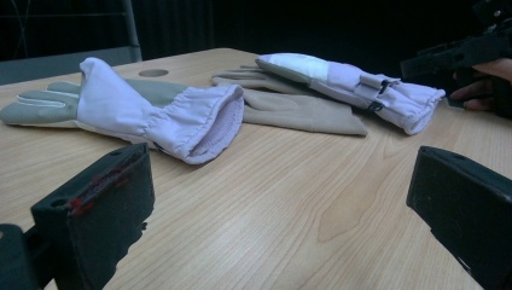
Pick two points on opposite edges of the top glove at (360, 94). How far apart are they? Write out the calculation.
True span ≈ 22.7 cm
Endpoints: (258, 66), (433, 114)
Apparent span = √((433 - 258)² + (114 - 66)²) = 181 px
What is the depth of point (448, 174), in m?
0.073
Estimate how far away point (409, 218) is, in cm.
18.2
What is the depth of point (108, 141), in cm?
25.2
